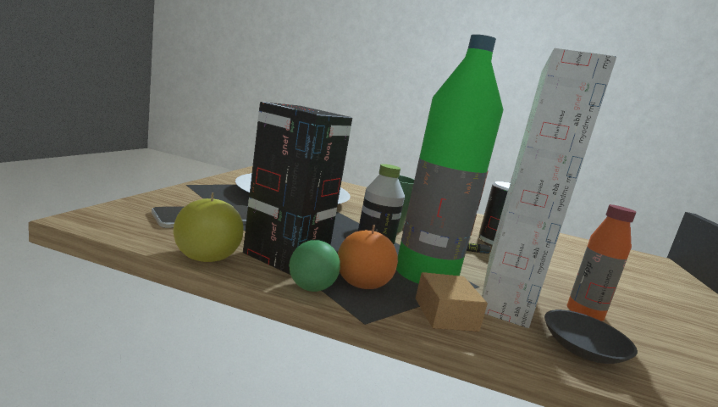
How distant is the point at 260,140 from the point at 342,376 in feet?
4.222

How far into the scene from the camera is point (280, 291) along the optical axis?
1.495 ft

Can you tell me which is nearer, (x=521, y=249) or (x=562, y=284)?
(x=521, y=249)

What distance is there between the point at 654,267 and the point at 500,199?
0.363 metres

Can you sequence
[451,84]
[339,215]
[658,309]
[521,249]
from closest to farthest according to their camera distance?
[521,249] < [451,84] < [658,309] < [339,215]

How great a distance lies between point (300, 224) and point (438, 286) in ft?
0.557

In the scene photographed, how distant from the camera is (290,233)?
486 mm

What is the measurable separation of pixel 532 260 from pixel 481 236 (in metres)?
0.305

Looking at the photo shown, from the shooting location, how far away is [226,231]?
465mm

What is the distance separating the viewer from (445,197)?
19.89 inches

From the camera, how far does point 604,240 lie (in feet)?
1.671

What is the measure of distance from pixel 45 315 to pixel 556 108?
189.2 cm

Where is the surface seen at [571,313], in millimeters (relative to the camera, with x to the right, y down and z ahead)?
(251, 129, 488)

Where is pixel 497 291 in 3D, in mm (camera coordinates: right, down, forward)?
(160, 101, 479)

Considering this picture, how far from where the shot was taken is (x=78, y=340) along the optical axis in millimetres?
1483

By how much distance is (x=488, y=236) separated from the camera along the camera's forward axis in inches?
29.40

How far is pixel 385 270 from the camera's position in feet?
1.538

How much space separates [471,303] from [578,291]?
0.193 metres

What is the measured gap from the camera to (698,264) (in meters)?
0.790

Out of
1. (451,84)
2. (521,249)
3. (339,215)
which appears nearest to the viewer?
(521,249)

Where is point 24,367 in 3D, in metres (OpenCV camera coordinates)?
(-1.063, 0.522, 1.321)

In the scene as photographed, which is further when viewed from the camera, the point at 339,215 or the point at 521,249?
the point at 339,215
